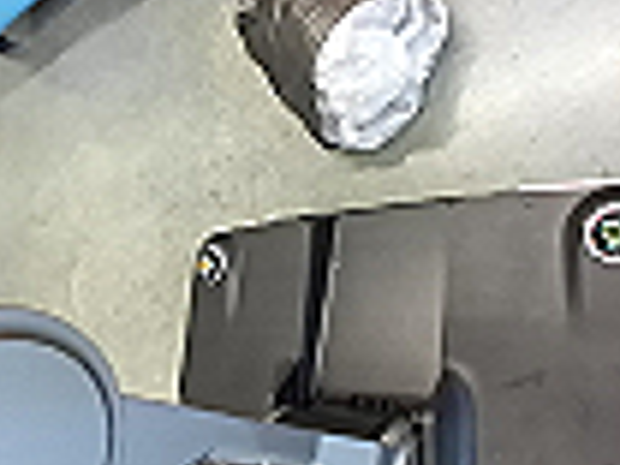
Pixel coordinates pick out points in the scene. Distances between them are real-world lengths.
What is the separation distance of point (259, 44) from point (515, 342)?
677 mm

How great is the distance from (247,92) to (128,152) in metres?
0.424

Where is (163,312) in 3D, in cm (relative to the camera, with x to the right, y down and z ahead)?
(-33.5, 18.7, 128.6)

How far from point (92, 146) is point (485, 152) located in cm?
112.2

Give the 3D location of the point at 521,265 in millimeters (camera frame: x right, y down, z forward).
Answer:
(208, 32, 512)

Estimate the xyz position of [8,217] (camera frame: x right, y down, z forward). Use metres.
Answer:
(-0.936, -0.046, 1.790)

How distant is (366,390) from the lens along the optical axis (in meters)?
0.625

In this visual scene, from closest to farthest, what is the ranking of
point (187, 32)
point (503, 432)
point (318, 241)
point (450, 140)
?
1. point (503, 432)
2. point (318, 241)
3. point (450, 140)
4. point (187, 32)

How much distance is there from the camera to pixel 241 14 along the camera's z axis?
0.973 meters

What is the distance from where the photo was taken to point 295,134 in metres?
1.083

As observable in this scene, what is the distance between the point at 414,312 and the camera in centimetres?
61.8

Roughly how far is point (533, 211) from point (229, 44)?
2.992 ft

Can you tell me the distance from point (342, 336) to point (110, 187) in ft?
3.288

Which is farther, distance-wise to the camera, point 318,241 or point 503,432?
point 318,241

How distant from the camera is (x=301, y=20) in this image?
824mm

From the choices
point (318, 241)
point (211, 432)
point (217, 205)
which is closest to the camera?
point (211, 432)

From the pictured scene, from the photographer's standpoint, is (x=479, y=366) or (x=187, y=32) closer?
(x=479, y=366)

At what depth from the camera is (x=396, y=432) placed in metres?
0.492

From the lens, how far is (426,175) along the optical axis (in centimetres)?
89.3

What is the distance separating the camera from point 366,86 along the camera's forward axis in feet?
2.682

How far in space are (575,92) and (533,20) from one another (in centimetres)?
13.7

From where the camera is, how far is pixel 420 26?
83.0 cm

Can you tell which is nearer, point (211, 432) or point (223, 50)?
point (211, 432)
